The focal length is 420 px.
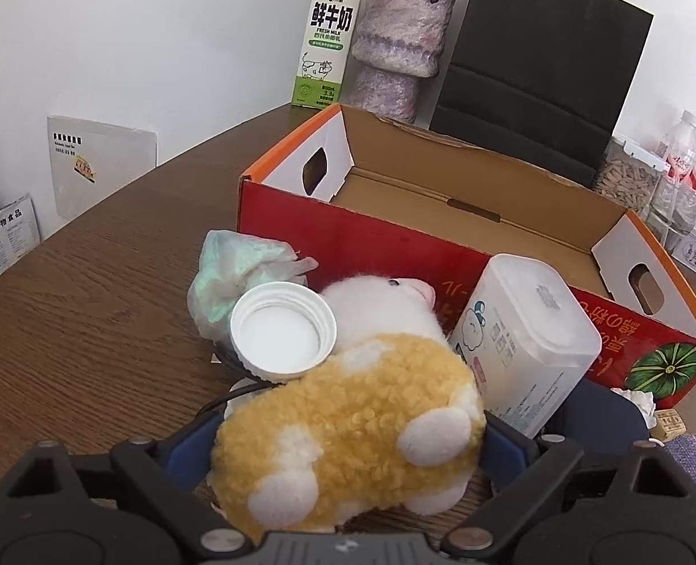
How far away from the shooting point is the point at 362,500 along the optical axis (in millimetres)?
118

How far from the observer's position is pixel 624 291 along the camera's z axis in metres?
0.339

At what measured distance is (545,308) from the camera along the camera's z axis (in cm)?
16.4

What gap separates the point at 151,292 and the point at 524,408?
0.706 ft

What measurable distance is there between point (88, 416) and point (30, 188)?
1339 millimetres

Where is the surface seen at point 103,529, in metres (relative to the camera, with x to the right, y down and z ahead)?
(-0.040, 0.040, 0.052)

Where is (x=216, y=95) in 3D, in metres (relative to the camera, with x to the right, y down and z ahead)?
(-0.265, -0.383, 0.772)

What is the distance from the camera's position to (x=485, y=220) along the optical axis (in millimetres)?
421

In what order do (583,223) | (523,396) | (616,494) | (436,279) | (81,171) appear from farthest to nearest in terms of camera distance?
(81,171)
(583,223)
(436,279)
(523,396)
(616,494)

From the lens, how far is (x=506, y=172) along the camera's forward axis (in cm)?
40.0

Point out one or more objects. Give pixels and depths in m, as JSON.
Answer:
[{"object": "plush toy", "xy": [352, 432], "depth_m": 0.119}]

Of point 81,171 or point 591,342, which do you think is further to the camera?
point 81,171

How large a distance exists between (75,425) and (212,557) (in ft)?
0.506

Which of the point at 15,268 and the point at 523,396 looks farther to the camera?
the point at 15,268

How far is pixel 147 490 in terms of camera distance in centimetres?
6.9

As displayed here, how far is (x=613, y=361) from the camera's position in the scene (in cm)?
22.7

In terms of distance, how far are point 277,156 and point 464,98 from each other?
0.410 metres

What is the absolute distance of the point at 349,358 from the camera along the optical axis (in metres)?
0.137
